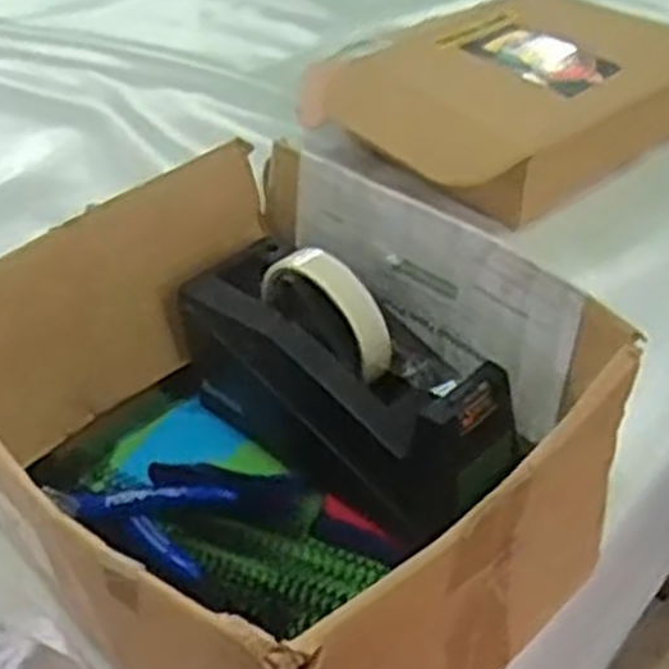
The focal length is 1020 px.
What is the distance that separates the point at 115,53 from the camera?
1.061 meters

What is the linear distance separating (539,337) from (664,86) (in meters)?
0.467

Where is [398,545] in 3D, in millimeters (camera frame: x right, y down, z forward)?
(34, 113, 543)

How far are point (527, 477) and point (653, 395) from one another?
35.0 cm

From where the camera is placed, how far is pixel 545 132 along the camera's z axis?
82.2cm

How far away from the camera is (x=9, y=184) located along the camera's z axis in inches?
34.98

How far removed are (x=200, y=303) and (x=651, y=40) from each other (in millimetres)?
522

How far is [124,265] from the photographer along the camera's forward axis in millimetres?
589

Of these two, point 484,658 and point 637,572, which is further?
point 637,572

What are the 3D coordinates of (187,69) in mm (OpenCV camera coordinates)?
(-144, -260, 1023)

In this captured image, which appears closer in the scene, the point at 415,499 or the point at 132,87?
the point at 415,499

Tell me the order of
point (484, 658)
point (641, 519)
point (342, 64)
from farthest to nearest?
point (342, 64)
point (641, 519)
point (484, 658)

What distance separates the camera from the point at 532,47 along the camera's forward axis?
88.4 centimetres

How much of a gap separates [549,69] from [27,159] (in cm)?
45.7

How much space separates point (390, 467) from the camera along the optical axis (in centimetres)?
52.7

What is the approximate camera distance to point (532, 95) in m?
0.855

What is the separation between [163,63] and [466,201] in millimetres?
390

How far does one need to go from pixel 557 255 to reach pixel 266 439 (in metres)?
0.317

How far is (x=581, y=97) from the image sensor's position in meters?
0.854

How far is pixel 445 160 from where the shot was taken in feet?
2.577

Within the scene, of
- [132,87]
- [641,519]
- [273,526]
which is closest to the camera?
[273,526]

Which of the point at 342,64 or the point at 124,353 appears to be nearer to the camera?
the point at 124,353

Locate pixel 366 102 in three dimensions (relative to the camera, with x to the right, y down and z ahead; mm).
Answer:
(26, -187, 840)
